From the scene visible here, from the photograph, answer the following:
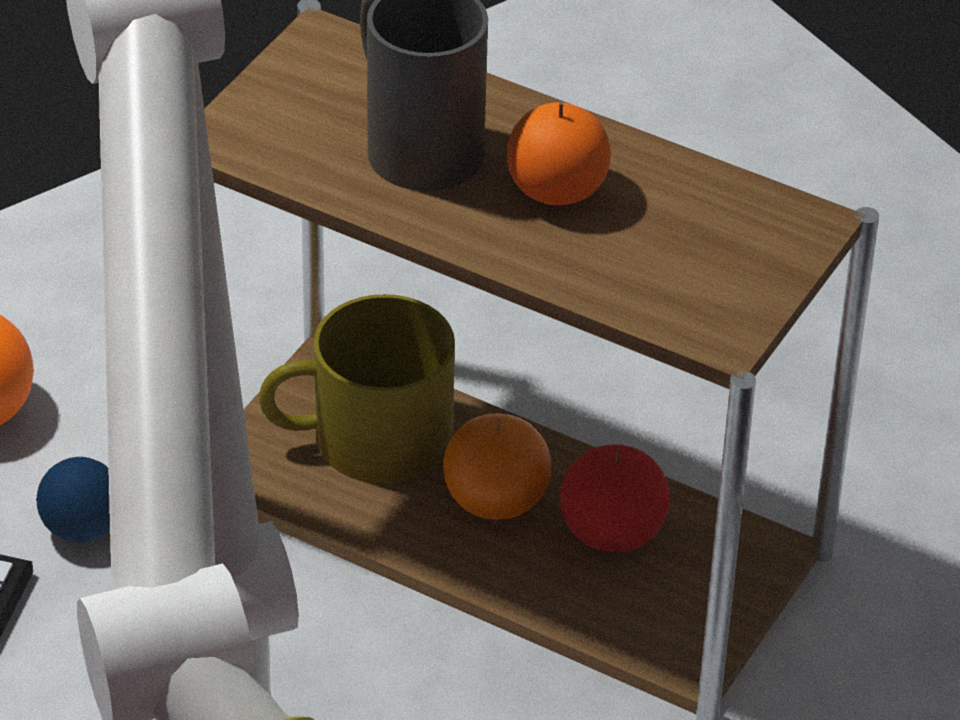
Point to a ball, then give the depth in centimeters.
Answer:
(75, 499), 211.3 centimeters

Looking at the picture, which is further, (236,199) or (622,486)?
(236,199)

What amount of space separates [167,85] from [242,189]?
0.283 meters

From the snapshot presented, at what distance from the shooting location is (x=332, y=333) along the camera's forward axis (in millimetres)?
2183

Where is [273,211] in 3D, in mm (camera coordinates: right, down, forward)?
(-147, -106, 2389)

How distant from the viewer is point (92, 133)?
391.6cm

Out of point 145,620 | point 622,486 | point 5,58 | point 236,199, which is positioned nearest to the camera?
point 145,620

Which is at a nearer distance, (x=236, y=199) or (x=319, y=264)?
(x=319, y=264)

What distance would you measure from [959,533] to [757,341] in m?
0.355

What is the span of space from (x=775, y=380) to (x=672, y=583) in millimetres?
214

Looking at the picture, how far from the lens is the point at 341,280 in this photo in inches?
92.02

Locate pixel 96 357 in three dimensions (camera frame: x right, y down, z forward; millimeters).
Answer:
(-260, -2, 2276)

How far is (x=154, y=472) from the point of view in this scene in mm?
1582

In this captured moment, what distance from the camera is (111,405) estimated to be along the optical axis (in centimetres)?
161.4

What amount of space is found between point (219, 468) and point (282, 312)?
0.483 meters

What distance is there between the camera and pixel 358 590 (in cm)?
212.6

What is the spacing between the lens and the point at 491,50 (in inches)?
99.52

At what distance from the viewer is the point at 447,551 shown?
2.137 metres
